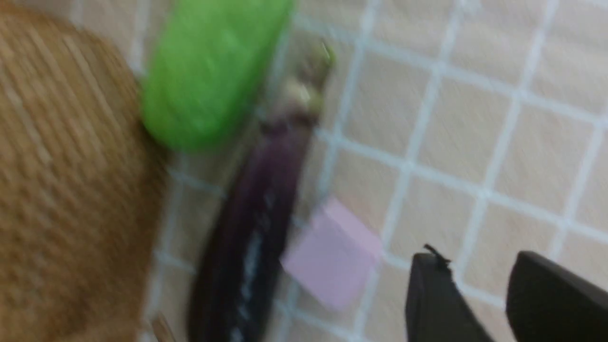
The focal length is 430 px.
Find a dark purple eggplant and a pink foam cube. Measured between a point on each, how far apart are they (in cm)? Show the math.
Dark purple eggplant: pixel (251, 237), depth ≈ 19.6 cm
Pink foam cube: pixel (333, 253), depth ≈ 19.7 cm
Gap in the image plane ≈ 3.8 cm
Depth gap = 19.7 − 19.6 = 0.1 cm
Distance = √(gap in the image plane² + depth gap²) = √(3.8² + 0.1²) = 3.8 cm
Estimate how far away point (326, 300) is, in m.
0.20
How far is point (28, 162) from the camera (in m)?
0.14
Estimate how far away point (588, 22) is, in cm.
20.2
